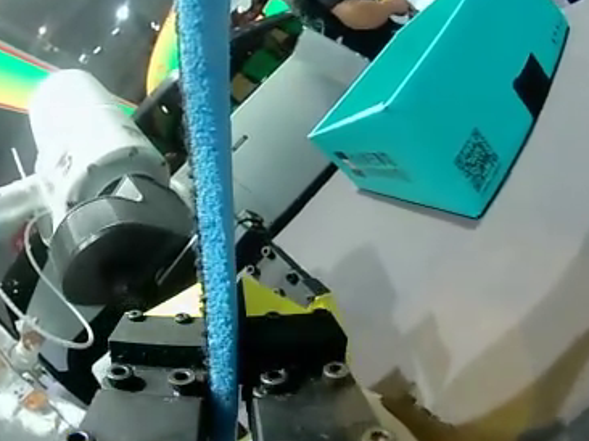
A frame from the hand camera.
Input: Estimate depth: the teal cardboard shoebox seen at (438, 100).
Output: 26.0 cm.
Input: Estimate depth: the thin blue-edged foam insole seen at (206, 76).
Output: 5.5 cm.
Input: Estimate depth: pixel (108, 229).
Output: 15.0 cm.
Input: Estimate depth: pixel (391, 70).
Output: 60.1 cm.
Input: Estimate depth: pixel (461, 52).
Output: 25.6 cm.
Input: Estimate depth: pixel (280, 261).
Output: 18.6 cm.
